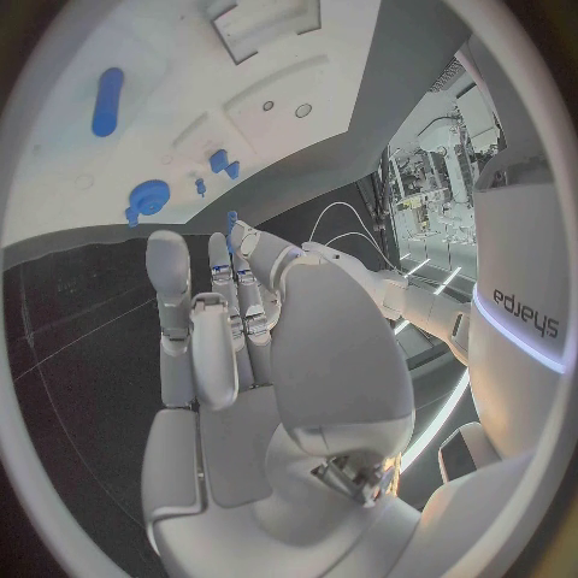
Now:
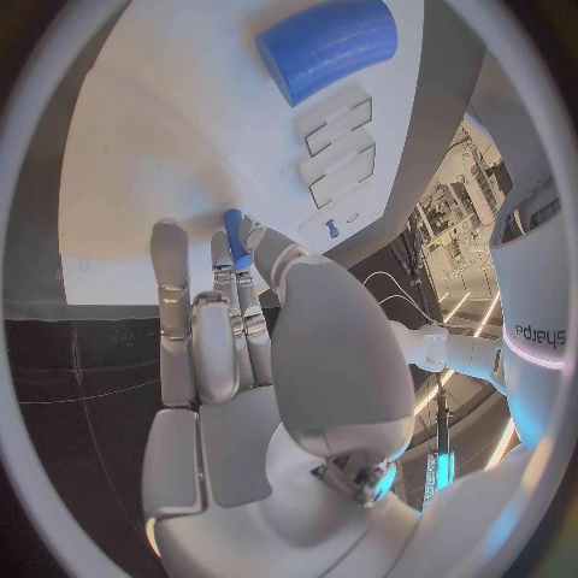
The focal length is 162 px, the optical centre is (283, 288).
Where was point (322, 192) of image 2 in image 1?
[235, 36]
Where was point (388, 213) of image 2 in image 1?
[353, 133]
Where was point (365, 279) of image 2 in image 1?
[325, 214]
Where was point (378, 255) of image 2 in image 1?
[342, 191]
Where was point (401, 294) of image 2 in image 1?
[364, 233]
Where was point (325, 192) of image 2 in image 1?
[242, 38]
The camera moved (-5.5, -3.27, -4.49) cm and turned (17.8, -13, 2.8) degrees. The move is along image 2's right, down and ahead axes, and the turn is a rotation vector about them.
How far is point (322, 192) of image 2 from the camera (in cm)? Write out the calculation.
Match in image 1: (235, 36)
Lens distortion: too large to triangulate
Depth by eye ≈ 13.7 cm
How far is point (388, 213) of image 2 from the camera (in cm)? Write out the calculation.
Match in image 1: (353, 133)
Lens distortion: too large to triangulate
Depth by eye ≈ 30.9 cm
